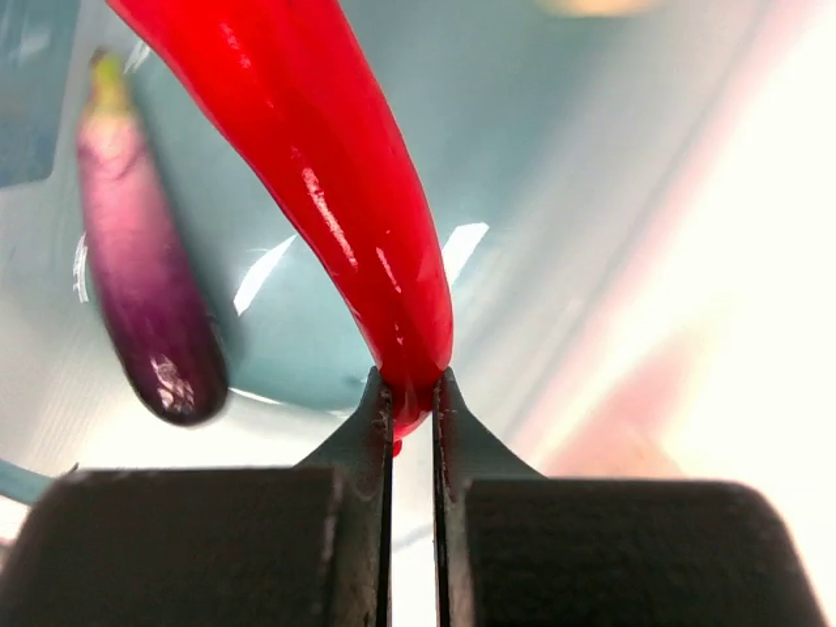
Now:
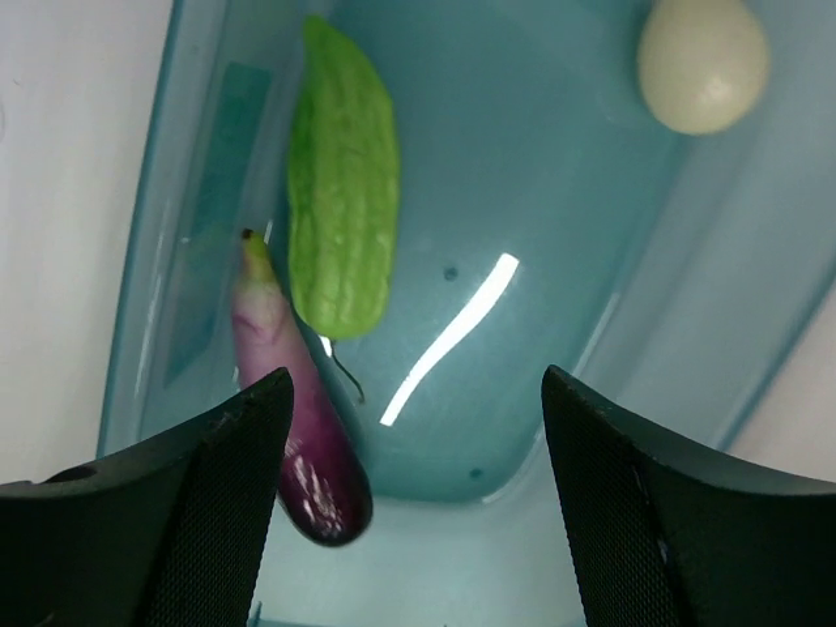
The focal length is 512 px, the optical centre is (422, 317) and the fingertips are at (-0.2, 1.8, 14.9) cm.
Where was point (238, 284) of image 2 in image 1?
[85, 110]
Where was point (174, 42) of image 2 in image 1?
out of view
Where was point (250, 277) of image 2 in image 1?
[98, 103]
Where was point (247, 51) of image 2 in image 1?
out of view
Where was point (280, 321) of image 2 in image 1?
[132, 157]
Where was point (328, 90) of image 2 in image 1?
out of view
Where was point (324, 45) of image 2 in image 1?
out of view
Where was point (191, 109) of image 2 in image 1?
out of view
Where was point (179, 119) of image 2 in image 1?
out of view
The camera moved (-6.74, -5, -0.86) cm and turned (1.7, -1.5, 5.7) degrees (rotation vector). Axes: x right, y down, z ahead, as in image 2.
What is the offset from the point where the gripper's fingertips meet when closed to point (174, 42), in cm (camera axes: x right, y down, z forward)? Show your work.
In image 1: out of view, so can't triangulate
Depth by eye ~ 20.9 cm
Right of the camera ~ -10.3 cm
Down from the camera ~ -11.4 cm
From the fingertips = (right, down, depth) - fingertips = (-10.3, -11.4, 20.9) - (-0.2, 1.8, 14.9) = (-10.1, -13.2, 6.0) cm
Between the fingers? no
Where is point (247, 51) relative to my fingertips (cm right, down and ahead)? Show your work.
In image 1: out of view, so can't triangulate
Depth by eye ~ 21.2 cm
Right of the camera = (x - centre x) * depth / focal length = (247 - 422) * 21.2 / 512 = -7.2 cm
Down from the camera = (y - centre y) * depth / focal length = (51 - 317) * 21.2 / 512 = -11.0 cm
From the fingertips = (right, down, depth) - fingertips = (-7.2, -11.0, 21.2) - (-0.2, 1.8, 14.9) = (-7.0, -12.8, 6.3) cm
Between the fingers? no
